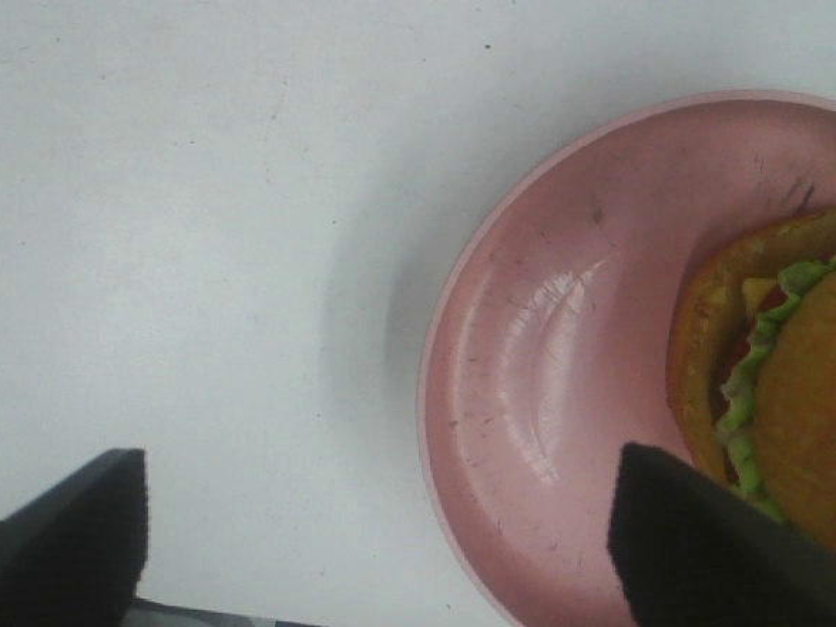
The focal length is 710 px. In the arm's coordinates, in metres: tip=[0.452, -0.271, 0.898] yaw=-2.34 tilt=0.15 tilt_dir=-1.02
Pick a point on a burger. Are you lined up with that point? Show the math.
Burger: at (752, 345)
Going straight down, the gripper lands at: (356, 315)
Error right in the image ≈ 0.111 m
Error up in the image ≈ 0.006 m, ignoring height (the point only appears below the landing spot because of the viewpoint)
Image right, in the arm's axes = (cos(yaw), sin(yaw)) = (cos(-2.34), sin(-2.34)) = (-0.696, -0.718)
Image up, in the arm's axes = (-sin(yaw), cos(yaw)) = (0.718, -0.696)
Move = error right × image right + error up × image up = 0.111 × (-0.696, -0.718) + 0.006 × (0.718, -0.696) = (-0.073, -0.084) m
New position = tip + move = (0.452, -0.271) + (-0.073, -0.084) = (0.379, -0.355) m
Length of the move = √((-0.073)² + (-0.084)²) = 0.111 m
Lined up (within 0.02 m)? 0.111 ≥ 0.02, so no
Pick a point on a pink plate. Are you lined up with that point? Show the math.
Pink plate: at (543, 371)
Going straight down, the gripper lands at: (356, 315)
Error right in the image ≈ 0.070 m
Error up in the image ≈ -0.020 m
Image right, in the arm's axes = (cos(yaw), sin(yaw)) = (cos(-2.34), sin(-2.34)) = (-0.696, -0.718)
Image up, in the arm's axes = (-sin(yaw), cos(yaw)) = (0.718, -0.696)
Move = error right × image right + error up × image up = 0.070 × (-0.696, -0.718) + (-0.020) × (0.718, -0.696) = (-0.063, -0.036) m
New position = tip + move = (0.452, -0.271) + (-0.063, -0.036) = (0.389, -0.307) m
Length of the move = √((-0.063)² + (-0.036)²) = 0.073 m
Lined up (within 0.02 m)? 0.073 ≥ 0.02, so no
